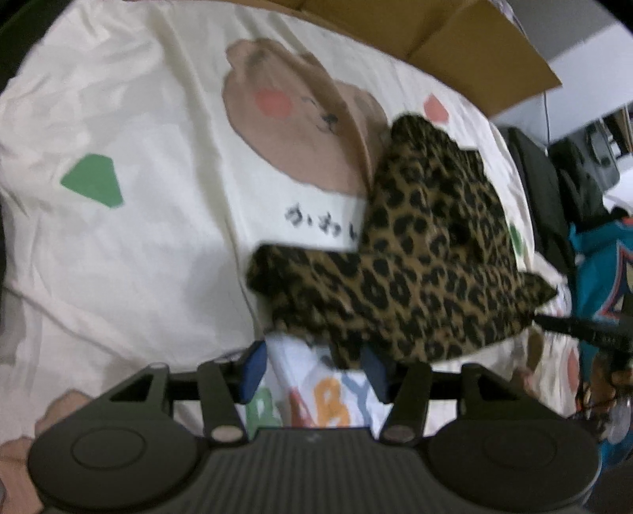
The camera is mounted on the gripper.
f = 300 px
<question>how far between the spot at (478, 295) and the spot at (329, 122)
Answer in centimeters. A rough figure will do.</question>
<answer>23 centimeters</answer>
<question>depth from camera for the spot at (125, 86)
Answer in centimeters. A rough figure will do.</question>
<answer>17 centimeters</answer>
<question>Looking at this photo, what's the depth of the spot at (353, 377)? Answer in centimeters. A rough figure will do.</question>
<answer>20 centimeters</answer>
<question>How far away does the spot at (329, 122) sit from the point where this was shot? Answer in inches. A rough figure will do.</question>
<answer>10 inches</answer>
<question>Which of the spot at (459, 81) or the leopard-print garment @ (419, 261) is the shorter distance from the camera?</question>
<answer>the leopard-print garment @ (419, 261)</answer>
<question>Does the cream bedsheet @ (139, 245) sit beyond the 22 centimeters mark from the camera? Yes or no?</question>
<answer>no</answer>
